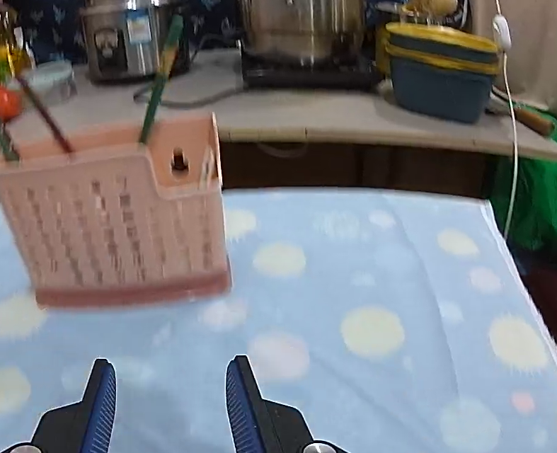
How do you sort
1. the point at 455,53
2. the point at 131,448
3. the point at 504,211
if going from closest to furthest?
the point at 131,448
the point at 455,53
the point at 504,211

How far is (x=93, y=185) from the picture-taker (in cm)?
30.6

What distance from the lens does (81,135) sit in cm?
34.2

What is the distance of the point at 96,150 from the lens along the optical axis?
0.35m

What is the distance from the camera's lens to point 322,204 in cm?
51.7

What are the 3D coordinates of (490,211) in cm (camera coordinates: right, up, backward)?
(28.2, 2.5, -53.1)

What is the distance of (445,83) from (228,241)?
484 millimetres

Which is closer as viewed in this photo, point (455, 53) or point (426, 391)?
point (426, 391)

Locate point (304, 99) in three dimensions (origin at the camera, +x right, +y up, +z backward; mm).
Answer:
(55, 231, -786)

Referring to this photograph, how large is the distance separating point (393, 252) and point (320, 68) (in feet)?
1.66

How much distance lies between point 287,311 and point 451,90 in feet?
1.73

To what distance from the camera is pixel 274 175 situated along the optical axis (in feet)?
2.65

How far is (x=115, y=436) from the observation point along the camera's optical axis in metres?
0.25

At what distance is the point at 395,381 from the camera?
30.1cm

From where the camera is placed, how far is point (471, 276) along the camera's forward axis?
406 mm

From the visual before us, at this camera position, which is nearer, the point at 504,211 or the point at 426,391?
the point at 426,391

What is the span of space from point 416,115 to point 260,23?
0.33 metres

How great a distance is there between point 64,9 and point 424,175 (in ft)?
3.45

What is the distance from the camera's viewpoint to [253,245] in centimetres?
44.1

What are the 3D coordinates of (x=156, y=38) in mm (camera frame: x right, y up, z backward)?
(-243, 414, -868)

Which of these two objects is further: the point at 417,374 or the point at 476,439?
the point at 417,374

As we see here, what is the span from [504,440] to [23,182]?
40.5 cm

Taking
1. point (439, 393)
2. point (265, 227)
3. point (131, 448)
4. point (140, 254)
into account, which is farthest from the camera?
point (265, 227)
